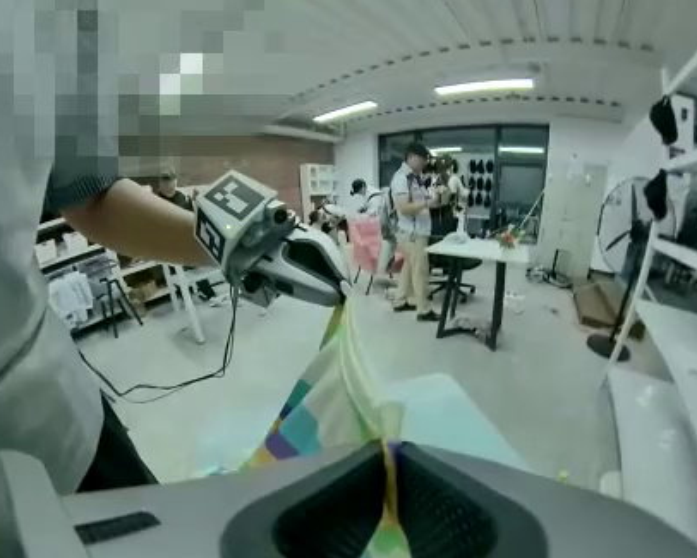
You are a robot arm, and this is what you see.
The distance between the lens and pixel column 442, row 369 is 1.61 metres.
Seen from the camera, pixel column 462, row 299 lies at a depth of 2.71 metres.
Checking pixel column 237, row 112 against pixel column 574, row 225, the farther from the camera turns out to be pixel column 237, row 112.
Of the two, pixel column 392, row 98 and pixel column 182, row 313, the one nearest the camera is pixel column 182, row 313.
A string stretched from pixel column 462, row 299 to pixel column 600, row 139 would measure 3.34 metres.
